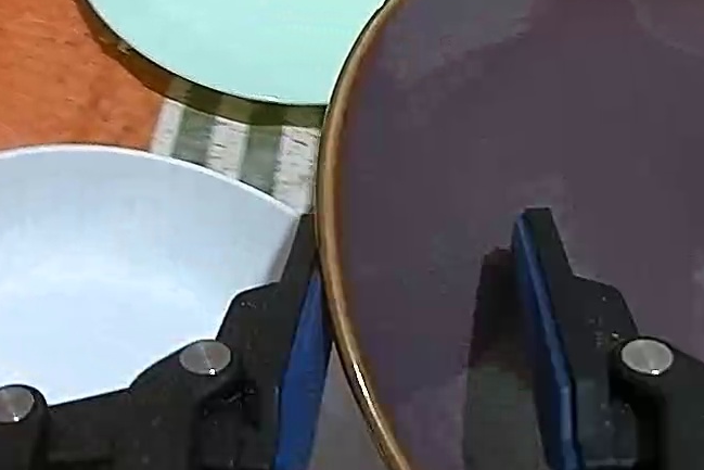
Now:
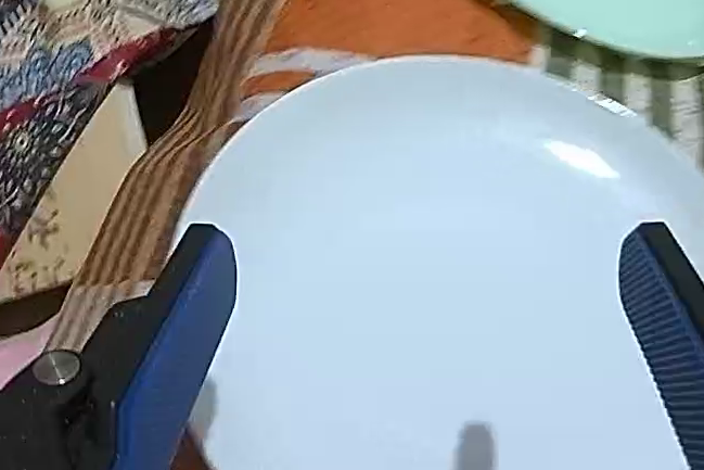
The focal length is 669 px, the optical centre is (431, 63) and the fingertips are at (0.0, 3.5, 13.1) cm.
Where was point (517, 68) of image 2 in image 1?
[126, 151]
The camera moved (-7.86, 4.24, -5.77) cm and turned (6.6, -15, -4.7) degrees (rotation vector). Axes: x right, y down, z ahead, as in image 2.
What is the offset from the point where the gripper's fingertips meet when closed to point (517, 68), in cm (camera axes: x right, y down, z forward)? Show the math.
Same point in image 1: (126, 151)
Lens distortion: too large to triangulate
Estimated depth ~ 25.5 cm
Right of the camera = (x - centre x) * depth / focal length = (517 - 431) * 25.5 / 669 = 3.3 cm
Down from the camera = (y - centre y) * depth / focal length = (68 - 63) * 25.5 / 669 = 0.2 cm
Offset = (right, down, depth) - fingertips = (3.3, 0.2, 25.5) - (0.0, 3.5, 13.1) = (3.3, -3.3, 12.4) cm
Between the fingers? no
